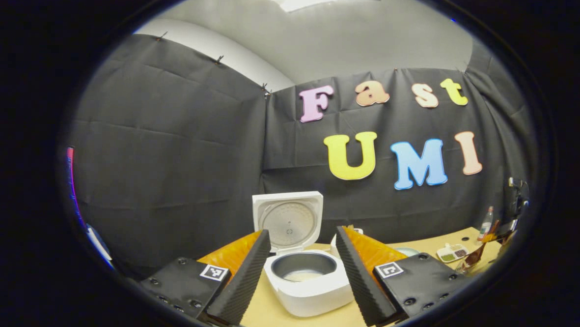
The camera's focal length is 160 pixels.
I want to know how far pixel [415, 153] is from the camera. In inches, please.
28.8 inches.
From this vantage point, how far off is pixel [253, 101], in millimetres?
1326 millimetres.
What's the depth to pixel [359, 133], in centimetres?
94.2 centimetres.
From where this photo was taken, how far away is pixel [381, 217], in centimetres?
78.9 centimetres.
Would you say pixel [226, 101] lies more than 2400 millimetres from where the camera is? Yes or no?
No.
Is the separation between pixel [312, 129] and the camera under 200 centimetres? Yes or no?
Yes.
